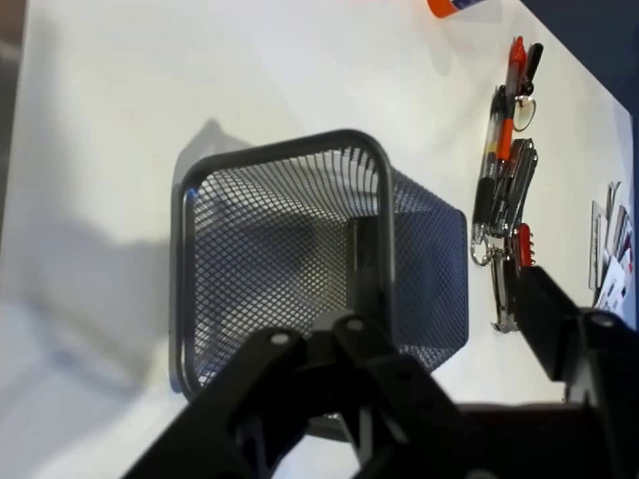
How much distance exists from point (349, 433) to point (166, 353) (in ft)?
0.352

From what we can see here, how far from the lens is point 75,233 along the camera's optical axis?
0.183 m

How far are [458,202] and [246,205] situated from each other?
0.191 meters

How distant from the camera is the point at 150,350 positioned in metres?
0.197

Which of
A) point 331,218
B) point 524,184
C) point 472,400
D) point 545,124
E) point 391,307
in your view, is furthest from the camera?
point 545,124

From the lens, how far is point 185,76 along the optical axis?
0.703 ft

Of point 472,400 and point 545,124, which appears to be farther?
point 545,124

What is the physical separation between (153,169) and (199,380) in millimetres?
88

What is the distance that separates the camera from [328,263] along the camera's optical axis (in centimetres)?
26.0

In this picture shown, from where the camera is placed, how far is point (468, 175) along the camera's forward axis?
368 millimetres

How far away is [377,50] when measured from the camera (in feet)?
0.989

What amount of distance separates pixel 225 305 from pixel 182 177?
58 mm

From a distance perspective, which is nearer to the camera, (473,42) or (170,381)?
(170,381)

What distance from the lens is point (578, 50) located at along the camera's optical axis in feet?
1.805

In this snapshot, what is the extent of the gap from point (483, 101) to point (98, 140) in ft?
0.994

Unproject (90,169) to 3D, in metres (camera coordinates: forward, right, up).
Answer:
(0.187, -0.083, 0.026)

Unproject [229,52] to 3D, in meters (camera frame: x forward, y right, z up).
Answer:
(0.230, -0.041, 0.086)

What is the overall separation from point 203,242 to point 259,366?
113mm

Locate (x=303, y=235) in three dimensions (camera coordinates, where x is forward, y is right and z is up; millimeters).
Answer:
(250, -8, 2)

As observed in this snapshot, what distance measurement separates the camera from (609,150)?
1.967 ft

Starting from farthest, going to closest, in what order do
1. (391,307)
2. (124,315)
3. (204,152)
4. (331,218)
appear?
(331,218), (204,152), (124,315), (391,307)

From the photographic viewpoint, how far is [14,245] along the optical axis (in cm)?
17.0

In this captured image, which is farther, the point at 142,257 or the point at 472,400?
the point at 472,400
